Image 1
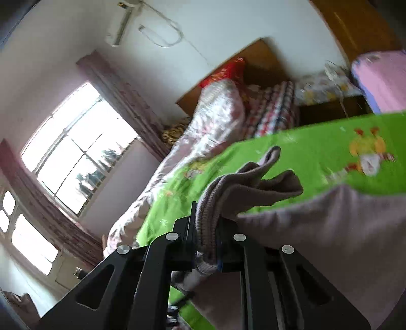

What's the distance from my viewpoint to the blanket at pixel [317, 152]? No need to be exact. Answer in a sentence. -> The distance from the camera to the blanket at pixel [317, 152] is 0.3 meters.
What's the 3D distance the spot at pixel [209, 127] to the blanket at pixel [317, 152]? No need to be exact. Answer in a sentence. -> The blanket at pixel [317, 152] lies at a distance from the spot at pixel [209, 127] of about 1.1 meters.
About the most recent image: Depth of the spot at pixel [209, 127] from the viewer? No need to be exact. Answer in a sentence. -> The spot at pixel [209, 127] lies at roughly 1.3 meters from the camera.
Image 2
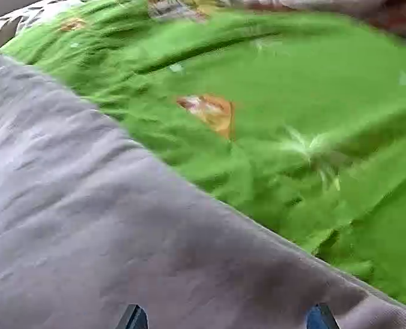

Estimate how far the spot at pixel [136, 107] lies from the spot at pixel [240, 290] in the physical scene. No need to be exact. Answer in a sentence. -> Measured point to point, the spot at pixel [240, 290] and the spot at pixel [136, 107] are 0.2 meters apart.
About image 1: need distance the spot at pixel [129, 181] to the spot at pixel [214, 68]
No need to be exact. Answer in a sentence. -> A string stretched from the spot at pixel [129, 181] to the spot at pixel [214, 68] would measure 1.9 meters.
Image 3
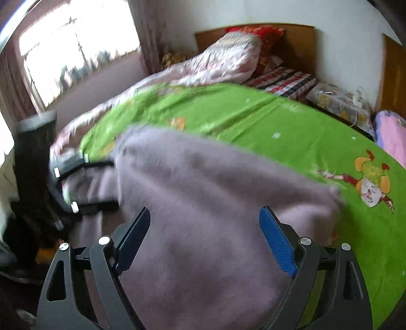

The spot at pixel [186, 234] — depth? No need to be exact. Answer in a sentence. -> From the viewpoint of this photo, the spot at pixel [186, 234] is 0.1 meters away.
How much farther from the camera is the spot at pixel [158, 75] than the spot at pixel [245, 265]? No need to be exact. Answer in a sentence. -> The offset in depth of the spot at pixel [158, 75] relative to the spot at pixel [245, 265] is 1.0 meters.
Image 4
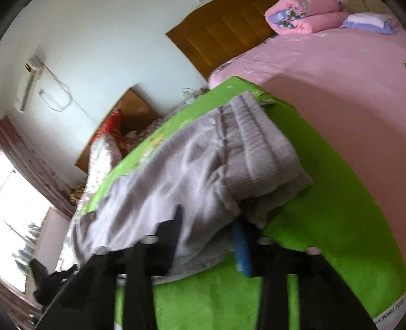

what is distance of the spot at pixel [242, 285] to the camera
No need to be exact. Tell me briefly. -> The spot at pixel [242, 285] sits 0.1 meters from the camera.
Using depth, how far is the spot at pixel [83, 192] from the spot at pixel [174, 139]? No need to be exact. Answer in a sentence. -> The spot at pixel [83, 192] and the spot at pixel [174, 139] are 2.3 meters apart.
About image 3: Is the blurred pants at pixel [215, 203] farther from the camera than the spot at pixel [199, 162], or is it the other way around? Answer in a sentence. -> Between the blurred pants at pixel [215, 203] and the spot at pixel [199, 162], the more distant from the lens is the spot at pixel [199, 162].
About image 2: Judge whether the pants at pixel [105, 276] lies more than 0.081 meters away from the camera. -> yes
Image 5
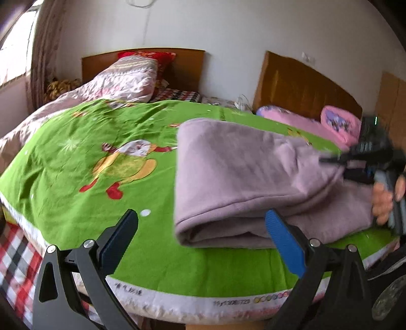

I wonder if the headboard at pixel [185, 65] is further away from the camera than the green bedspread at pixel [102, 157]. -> yes
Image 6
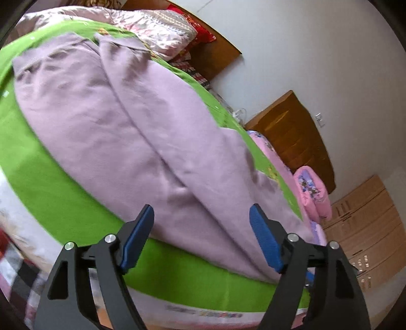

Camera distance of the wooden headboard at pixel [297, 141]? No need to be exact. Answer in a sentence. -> The distance from the camera to the wooden headboard at pixel [297, 141] comes out to 1.5 meters.
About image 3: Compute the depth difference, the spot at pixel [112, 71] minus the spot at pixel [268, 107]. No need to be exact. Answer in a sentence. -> Behind the spot at pixel [268, 107], at a greater camera distance, sits the spot at pixel [112, 71], by 1.2 meters.
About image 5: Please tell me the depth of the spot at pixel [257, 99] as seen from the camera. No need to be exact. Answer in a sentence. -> The spot at pixel [257, 99] appears at a camera distance of 1.4 meters.
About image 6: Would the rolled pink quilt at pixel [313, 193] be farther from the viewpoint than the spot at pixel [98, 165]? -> yes
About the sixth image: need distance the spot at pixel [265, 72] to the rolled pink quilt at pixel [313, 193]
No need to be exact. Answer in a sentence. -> The Euclidean distance from the spot at pixel [265, 72] to the rolled pink quilt at pixel [313, 193] measures 1.3 meters.
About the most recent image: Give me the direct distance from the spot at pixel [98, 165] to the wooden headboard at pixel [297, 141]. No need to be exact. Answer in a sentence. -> The spot at pixel [98, 165] and the wooden headboard at pixel [297, 141] sit about 1.8 meters from each other.
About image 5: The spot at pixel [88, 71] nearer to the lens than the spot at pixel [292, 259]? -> no
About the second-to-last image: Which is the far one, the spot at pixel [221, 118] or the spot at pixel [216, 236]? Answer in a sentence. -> Of the spot at pixel [221, 118] and the spot at pixel [216, 236], the more distant from the viewpoint is the spot at pixel [221, 118].
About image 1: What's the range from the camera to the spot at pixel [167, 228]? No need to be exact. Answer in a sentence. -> From the lens, the spot at pixel [167, 228] is about 0.5 meters away.
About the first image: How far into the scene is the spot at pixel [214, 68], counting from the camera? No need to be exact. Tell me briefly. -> The spot at pixel [214, 68] sits 1.4 meters from the camera.
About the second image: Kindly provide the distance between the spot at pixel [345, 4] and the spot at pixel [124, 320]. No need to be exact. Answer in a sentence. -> From the spot at pixel [345, 4] to the spot at pixel [124, 320] it is 0.9 meters.
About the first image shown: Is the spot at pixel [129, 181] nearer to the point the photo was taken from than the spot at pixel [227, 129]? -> no
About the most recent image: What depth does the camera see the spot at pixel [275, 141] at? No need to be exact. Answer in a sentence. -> The spot at pixel [275, 141] lies at roughly 1.5 meters from the camera.
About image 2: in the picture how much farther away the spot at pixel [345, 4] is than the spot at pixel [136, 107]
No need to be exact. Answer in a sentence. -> Along the optical axis, the spot at pixel [345, 4] is offset behind the spot at pixel [136, 107] by 0.5 meters.
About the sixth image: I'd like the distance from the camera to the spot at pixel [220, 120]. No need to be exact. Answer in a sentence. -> In camera coordinates, the spot at pixel [220, 120] has a depth of 0.4 meters.
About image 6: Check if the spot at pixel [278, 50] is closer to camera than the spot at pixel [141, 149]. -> no
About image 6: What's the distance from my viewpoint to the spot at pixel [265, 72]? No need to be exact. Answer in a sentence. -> Seen from the camera, the spot at pixel [265, 72] lies at a depth of 1.3 meters.
